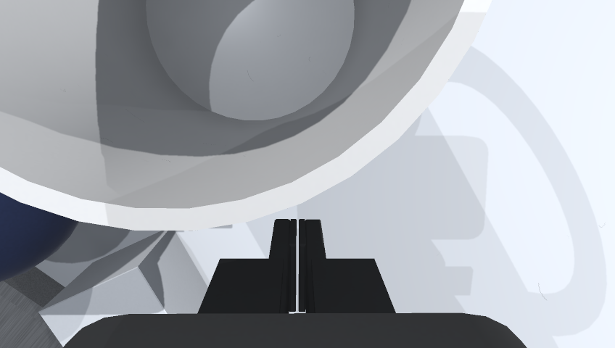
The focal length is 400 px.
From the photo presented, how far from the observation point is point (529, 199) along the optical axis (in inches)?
6.77

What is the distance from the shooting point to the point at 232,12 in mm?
148

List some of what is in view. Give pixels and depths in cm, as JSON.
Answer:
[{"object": "block", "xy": [129, 286], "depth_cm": 13.4}]

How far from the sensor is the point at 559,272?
0.180m

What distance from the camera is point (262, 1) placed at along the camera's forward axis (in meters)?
0.147

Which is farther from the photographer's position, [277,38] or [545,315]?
[545,315]

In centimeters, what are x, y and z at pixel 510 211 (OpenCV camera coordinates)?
(8.7, 1.6, 17.3)

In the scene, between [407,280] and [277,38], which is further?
[407,280]

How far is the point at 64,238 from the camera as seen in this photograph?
0.442 feet

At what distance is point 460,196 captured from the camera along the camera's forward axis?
0.560ft

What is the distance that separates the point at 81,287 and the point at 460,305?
0.155 m

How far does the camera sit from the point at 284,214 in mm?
170

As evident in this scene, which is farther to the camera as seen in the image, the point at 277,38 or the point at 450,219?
the point at 450,219

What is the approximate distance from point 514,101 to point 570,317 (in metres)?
0.105

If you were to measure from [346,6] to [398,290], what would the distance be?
0.121 m

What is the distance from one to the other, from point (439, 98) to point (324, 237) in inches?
2.91

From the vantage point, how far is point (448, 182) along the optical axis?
169mm

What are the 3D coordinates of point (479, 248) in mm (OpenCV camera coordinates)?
(75, 32, 176)
